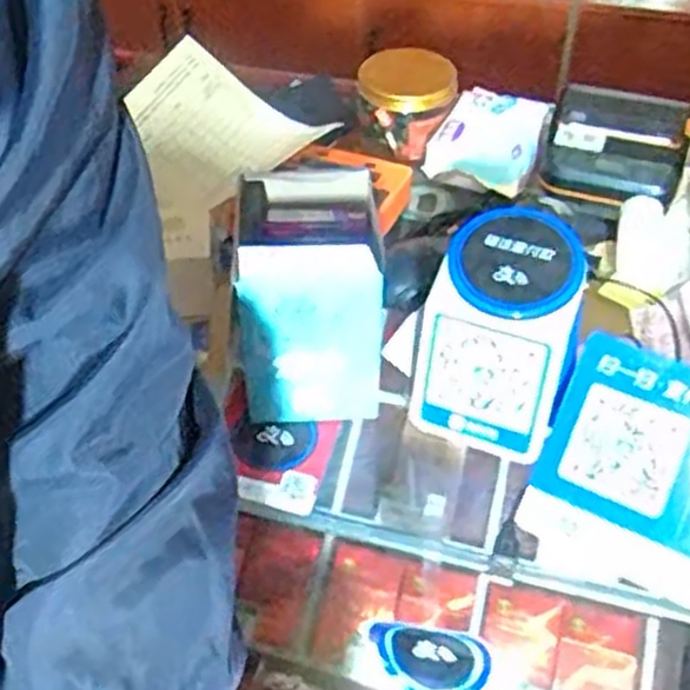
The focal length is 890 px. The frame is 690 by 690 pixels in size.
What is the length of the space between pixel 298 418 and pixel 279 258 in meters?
0.13

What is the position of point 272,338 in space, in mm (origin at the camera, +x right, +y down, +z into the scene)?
(-41, -4, 506)

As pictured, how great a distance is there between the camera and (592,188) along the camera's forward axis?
68.7 centimetres

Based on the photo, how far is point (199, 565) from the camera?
12.76 inches

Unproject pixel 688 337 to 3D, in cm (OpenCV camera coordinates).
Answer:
(21.9, -0.6, 58.2)

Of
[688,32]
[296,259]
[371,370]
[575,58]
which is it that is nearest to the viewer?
[296,259]

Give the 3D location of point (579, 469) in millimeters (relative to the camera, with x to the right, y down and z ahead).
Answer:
(132, 69, 517)

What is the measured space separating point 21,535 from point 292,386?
0.853 feet

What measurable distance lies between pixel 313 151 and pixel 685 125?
0.30 metres

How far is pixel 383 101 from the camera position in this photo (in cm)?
74.0

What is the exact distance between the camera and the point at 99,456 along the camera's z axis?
30.4 cm

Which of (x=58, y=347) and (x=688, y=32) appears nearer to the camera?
(x=58, y=347)

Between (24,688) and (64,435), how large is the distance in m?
0.09

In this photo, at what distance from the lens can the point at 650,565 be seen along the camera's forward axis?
0.50 metres

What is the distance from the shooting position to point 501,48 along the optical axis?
5.434ft

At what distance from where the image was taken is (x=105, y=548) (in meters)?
0.31

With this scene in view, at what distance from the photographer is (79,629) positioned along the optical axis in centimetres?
30.5

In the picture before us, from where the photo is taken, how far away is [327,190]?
574 mm

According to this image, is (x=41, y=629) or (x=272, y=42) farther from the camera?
(x=272, y=42)

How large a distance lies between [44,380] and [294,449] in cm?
27.4

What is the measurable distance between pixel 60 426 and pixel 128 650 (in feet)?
0.26

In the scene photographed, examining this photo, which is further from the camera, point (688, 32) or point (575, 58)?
point (575, 58)

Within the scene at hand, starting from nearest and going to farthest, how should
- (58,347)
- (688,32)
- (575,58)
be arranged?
(58,347), (688,32), (575,58)
